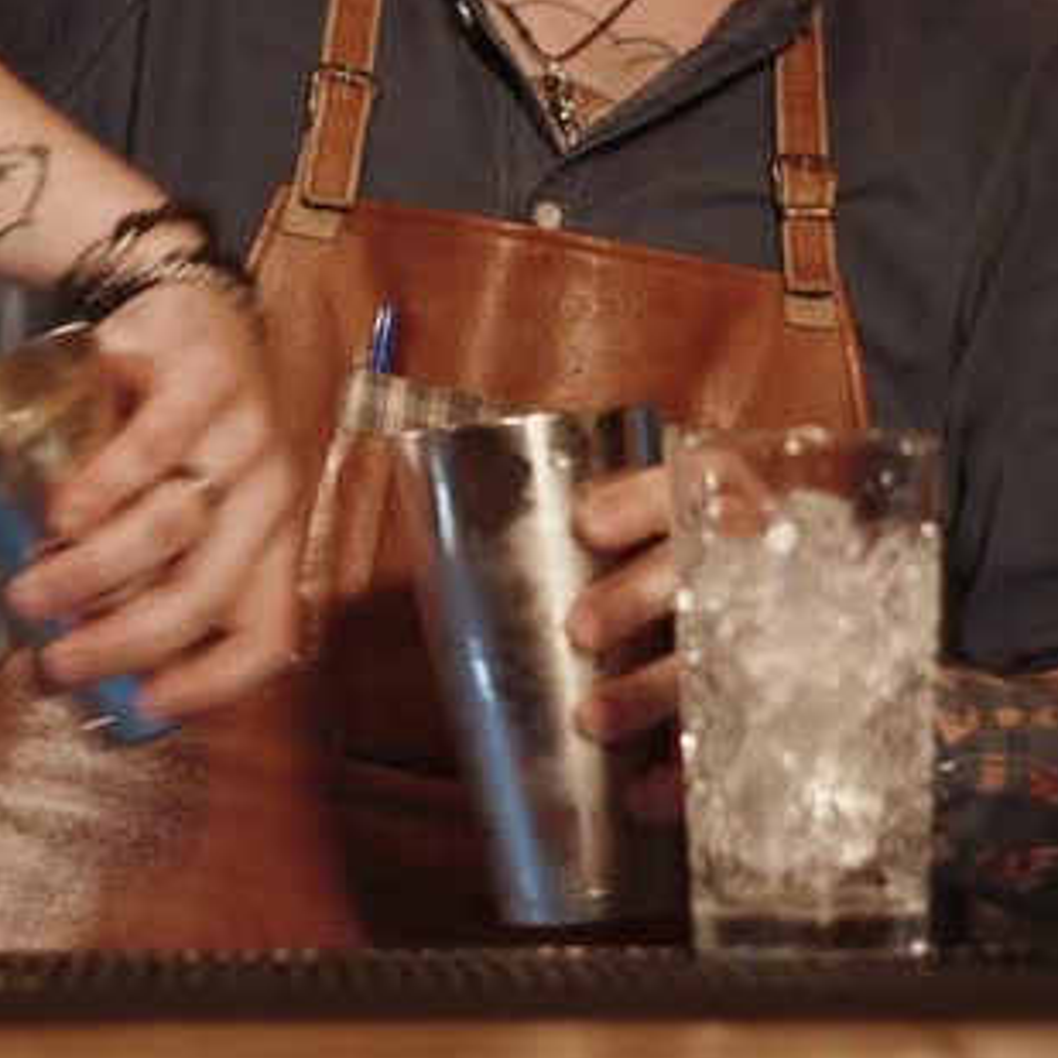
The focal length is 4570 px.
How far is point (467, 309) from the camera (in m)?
1.875
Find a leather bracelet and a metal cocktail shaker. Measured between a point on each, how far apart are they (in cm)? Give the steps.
Leather bracelet: pixel (138, 279), depth ≈ 148.7 cm
Metal cocktail shaker: pixel (532, 659), depth ≈ 142.3 cm
Offset across the image ≈ 17.4 cm
Depth offset = 148.7 - 142.3 = 6.4 cm
Total distance = √(offset across the image² + depth offset²) = √(17.4² + 6.4²) = 18.5 cm
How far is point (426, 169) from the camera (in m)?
1.918
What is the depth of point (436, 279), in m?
1.867
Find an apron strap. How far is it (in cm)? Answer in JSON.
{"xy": [806, 183], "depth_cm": 191.7}
